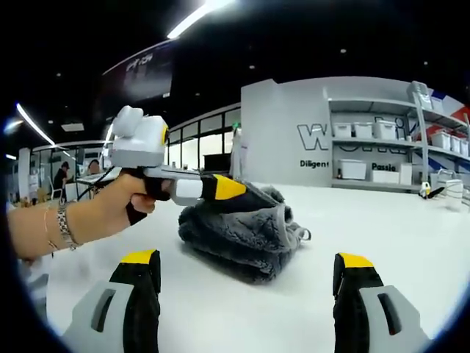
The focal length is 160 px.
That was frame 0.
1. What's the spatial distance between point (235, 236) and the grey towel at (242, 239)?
Roughly 11 millimeters.
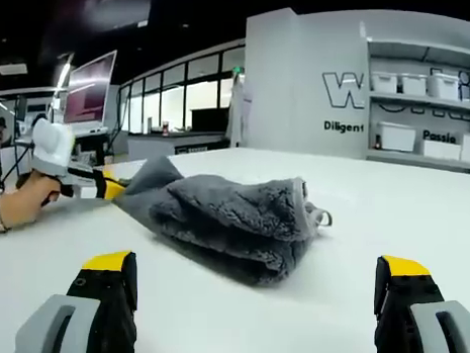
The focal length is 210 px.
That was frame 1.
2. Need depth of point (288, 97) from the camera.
It's 2619 millimeters away.
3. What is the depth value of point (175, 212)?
I'd estimate 227 millimeters.
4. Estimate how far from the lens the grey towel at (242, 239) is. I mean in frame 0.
Roughly 173 millimeters from the viewpoint.
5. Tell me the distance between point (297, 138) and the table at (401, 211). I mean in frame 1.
2569 millimeters
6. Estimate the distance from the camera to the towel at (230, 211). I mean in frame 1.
Looks like 179 millimeters.
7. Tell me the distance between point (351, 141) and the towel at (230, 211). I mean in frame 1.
About 2633 millimeters, straight-line.
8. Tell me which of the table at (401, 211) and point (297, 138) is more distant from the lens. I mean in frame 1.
Point (297, 138) is farther.
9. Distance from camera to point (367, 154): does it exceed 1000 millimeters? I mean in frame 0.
Yes
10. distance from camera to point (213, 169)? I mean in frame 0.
The camera is 4468 millimeters from point (213, 169).
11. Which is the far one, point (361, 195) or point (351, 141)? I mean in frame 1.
I think point (351, 141).
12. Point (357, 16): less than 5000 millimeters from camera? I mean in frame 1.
Yes
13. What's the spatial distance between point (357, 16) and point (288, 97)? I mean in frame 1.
Somewhere around 1547 millimeters.
